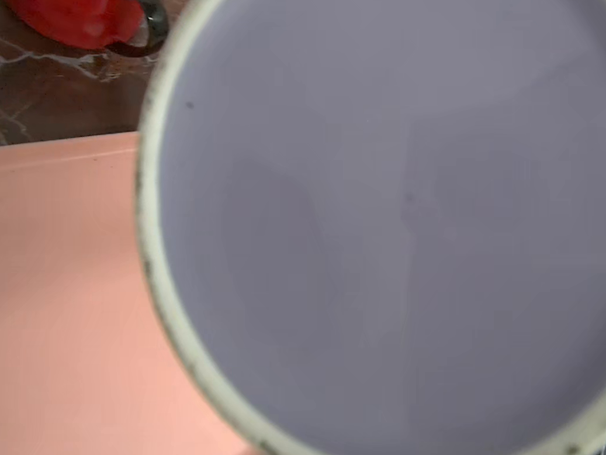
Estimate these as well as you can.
In this photo, does pixel column 120, row 437 lie less than 40 centimetres from the point the shot was taken from? -> Yes.
In this photo, does pixel column 49, row 316 lie less than 40 centimetres from the point the shot was taken from? -> Yes.
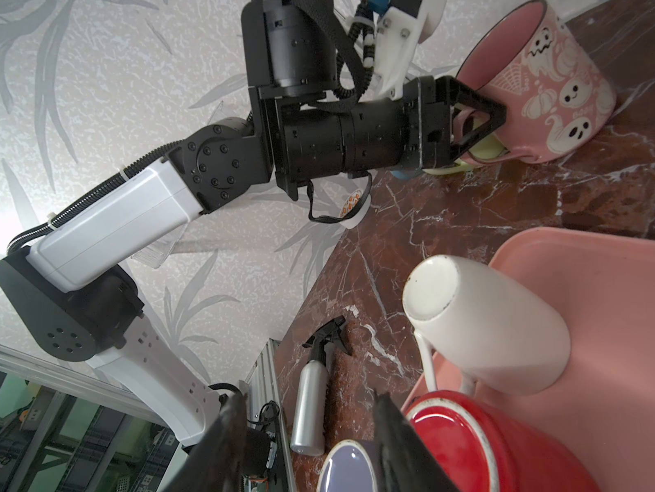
In this photo, does pixel column 624, row 342 lie less than 10 centimetres from the point the shot was taken from? -> No.
In this photo, does pixel column 378, row 256 lie less than 30 centimetres from the point the shot was taken from? -> No.
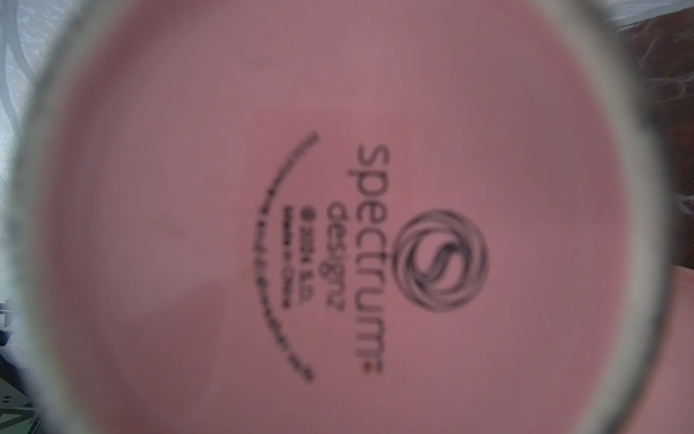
In this photo, does pixel column 331, row 377 lie less than 4.6 centimetres from the point the shot was taken from? -> No.
In this photo, does pixel column 360, row 393 lie less than 10 centimetres from the point the shot was taken from? -> Yes.
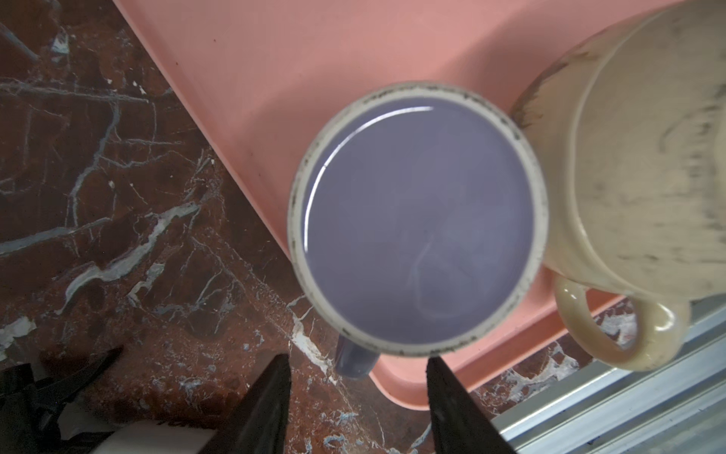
In this photo, does pixel column 196, row 325 lie less than 27 centimetres from the point the shot was taken from? -> Yes.
In this photo, does pixel column 607, row 428 lie less than 10 centimetres from the point the shot was taken from? -> No.
